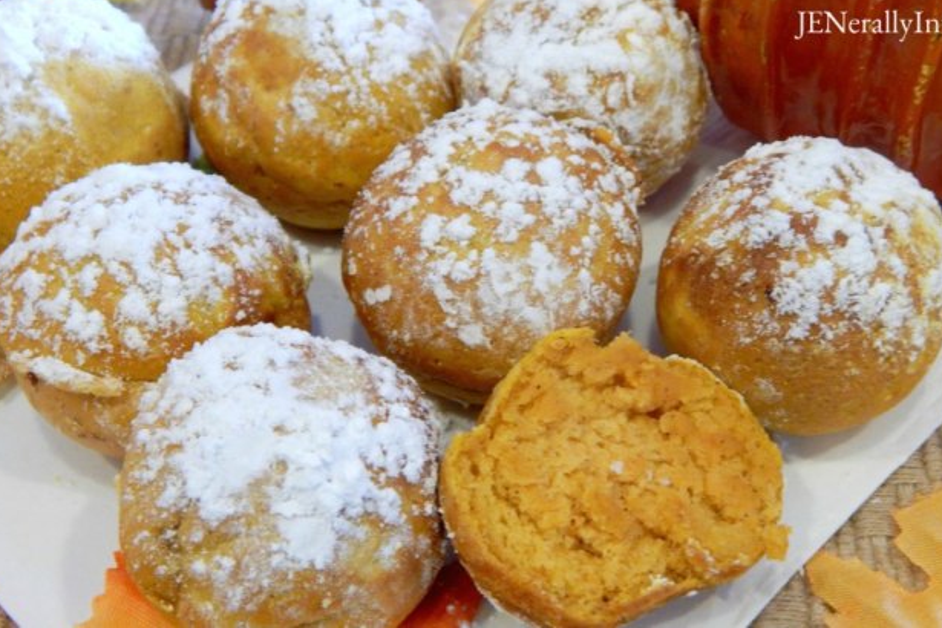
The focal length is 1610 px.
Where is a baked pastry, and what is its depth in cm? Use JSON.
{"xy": [134, 288], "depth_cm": 23.5}
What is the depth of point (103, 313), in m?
0.234
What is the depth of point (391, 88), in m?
0.267
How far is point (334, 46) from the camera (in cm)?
26.4
